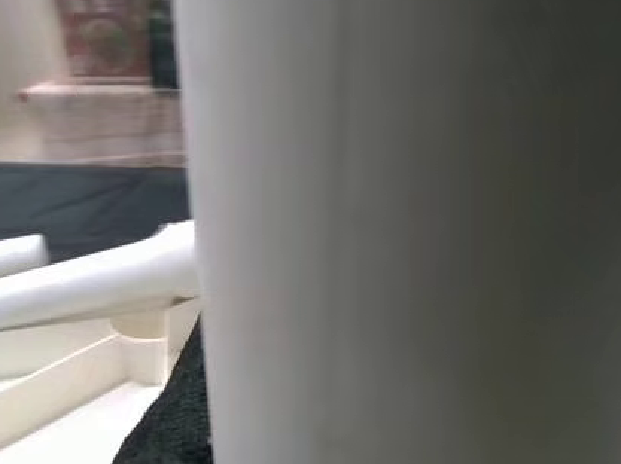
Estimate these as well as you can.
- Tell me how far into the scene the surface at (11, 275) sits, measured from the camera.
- It's 0.350 m away.
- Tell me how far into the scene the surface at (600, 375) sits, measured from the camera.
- It's 0.047 m away.
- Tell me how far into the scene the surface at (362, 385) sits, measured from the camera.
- It's 0.051 m away.
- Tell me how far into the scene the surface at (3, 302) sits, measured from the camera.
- It's 0.320 m away.
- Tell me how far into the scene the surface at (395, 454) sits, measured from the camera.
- It's 0.052 m away.
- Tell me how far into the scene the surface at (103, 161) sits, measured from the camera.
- It's 0.874 m away.
